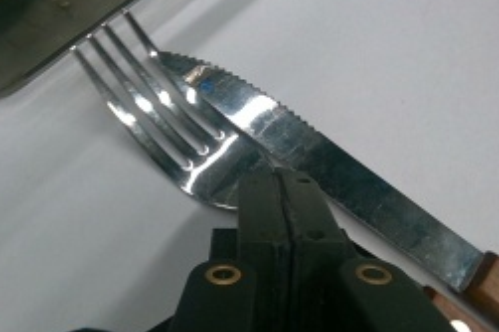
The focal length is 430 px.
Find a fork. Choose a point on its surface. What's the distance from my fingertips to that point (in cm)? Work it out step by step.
Where the fingertips would meet: at (273, 201), depth ≈ 11.2 cm
Fork: at (195, 144), depth ≈ 12.2 cm
Ahead = object depth - fingertip depth = 12.2 - 11.2 = 1.0 cm
Right of the fingertips ≈ -2.1 cm
Down from the fingertips ≈ -1.6 cm
Distance = √(ahead² + right² + down²) = √(1.0² + (-2.1)² + (-1.6)²) = 2.8 cm
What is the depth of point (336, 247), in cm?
7.3
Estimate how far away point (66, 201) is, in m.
0.11
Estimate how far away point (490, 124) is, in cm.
13.2
